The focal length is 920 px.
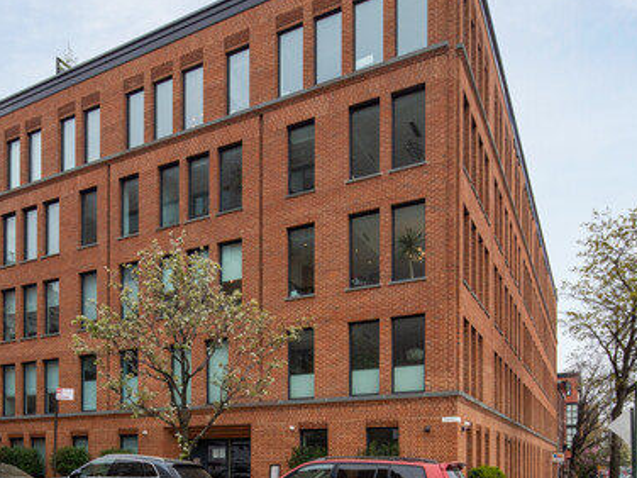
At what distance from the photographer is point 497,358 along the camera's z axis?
36988 millimetres

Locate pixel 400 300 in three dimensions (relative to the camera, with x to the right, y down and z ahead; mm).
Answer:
(2344, 1764, 26620)

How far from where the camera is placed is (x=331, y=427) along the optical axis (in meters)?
27.3

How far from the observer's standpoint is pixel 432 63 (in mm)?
26617

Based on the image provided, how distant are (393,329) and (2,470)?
1127 cm

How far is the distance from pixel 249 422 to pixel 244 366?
5.97 ft

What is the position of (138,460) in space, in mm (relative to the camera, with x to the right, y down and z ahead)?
(-3767, 4610, 19235)

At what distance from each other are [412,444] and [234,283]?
8453mm

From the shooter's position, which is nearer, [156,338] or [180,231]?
[156,338]

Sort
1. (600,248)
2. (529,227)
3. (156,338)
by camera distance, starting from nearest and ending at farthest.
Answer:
(156,338)
(600,248)
(529,227)

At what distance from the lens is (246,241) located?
30.3 m

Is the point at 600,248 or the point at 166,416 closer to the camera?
the point at 166,416

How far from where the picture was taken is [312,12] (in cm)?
2959

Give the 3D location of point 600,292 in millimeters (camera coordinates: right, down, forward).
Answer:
(10468, 1970, 34904)

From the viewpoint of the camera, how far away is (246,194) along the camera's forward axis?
3056cm

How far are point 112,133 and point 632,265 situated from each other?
20.1 metres

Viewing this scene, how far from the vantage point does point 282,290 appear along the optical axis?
95.8 ft

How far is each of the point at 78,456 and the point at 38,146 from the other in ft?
45.9

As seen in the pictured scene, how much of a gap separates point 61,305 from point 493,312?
17.0 metres

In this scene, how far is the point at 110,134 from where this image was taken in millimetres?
35664

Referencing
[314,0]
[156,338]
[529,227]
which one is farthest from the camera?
[529,227]

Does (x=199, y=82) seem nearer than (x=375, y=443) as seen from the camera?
No

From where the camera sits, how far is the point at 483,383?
1251 inches
